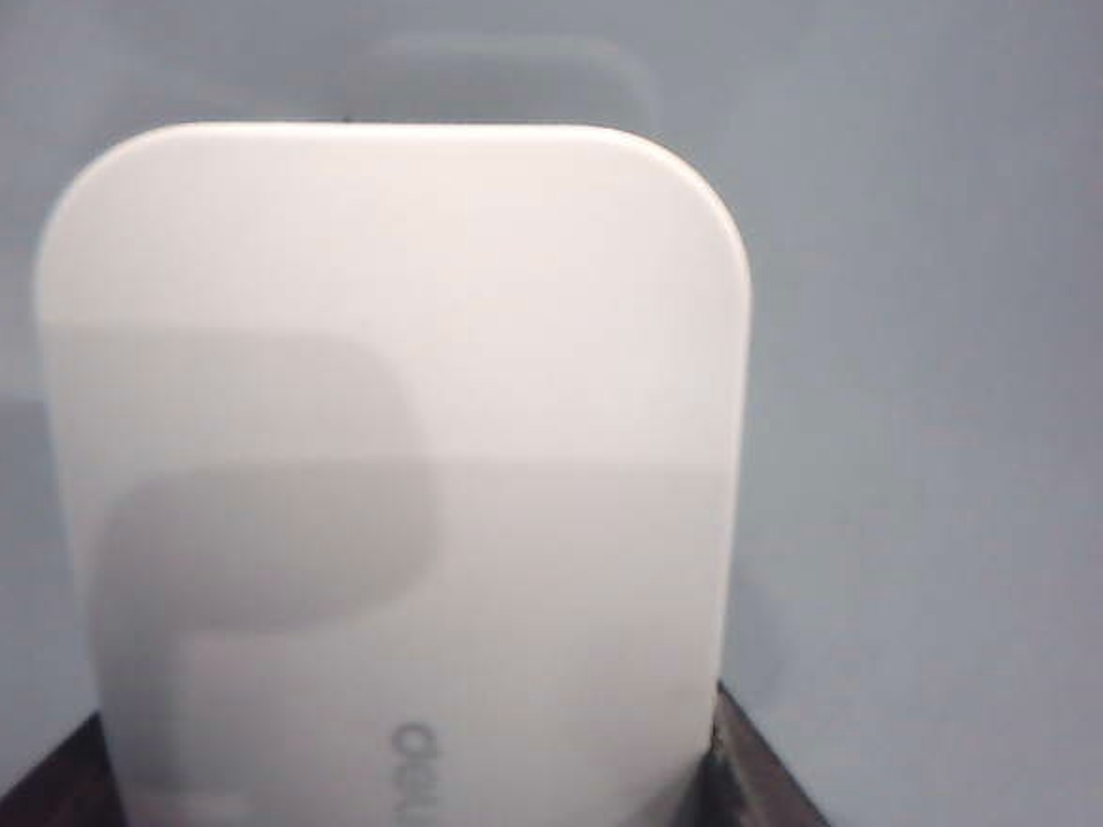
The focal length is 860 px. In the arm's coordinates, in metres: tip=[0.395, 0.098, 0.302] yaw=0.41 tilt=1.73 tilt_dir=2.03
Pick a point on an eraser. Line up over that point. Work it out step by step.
Eraser: pixel (396, 468)
Spot straight below the gripper: (428, 704)
Offset right in the image ≈ -0.012 m
Offset up in the image ≈ -0.002 m
Image right, in the arm's axes = (cos(yaw), sin(yaw)) = (cos(0.41), sin(0.41)) = (0.917, 0.399)
Image up, in the arm's axes = (-sin(yaw), cos(yaw)) = (-0.399, 0.917)
Move = offset right × image right + offset up × image up = -0.012 × (0.917, 0.399) + (-0.002) × (-0.399, 0.917) = (-0.010, -0.007) m
Target = tip + move = (0.395, 0.098) + (-0.010, -0.007) = (0.385, 0.091) m
Length of the move = √((-0.010)² + (-0.007)²) = 0.012 m
Lined up before the move (within 0.02 m)? 0.012 < 0.02, so yes
